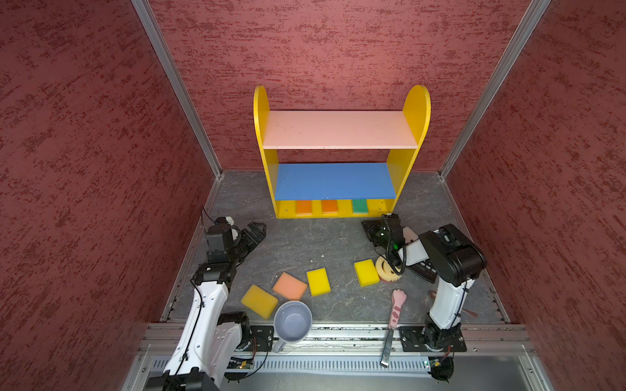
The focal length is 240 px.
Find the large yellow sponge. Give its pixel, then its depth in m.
(256, 298), 0.823 m
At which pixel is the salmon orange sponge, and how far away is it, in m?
(288, 287), 0.842 m
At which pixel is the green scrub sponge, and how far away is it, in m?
(359, 206), 1.076 m
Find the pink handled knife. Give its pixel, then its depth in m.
(398, 296), 0.820 m
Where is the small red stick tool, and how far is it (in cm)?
(473, 313), 81.1 cm
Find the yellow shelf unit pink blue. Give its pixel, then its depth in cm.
(300, 191), 93.6 cm
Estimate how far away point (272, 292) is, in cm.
84.2
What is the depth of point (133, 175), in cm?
71.1
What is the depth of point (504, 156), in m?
0.872
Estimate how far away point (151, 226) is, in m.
0.777
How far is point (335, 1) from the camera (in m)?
0.712
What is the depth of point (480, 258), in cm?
52.5
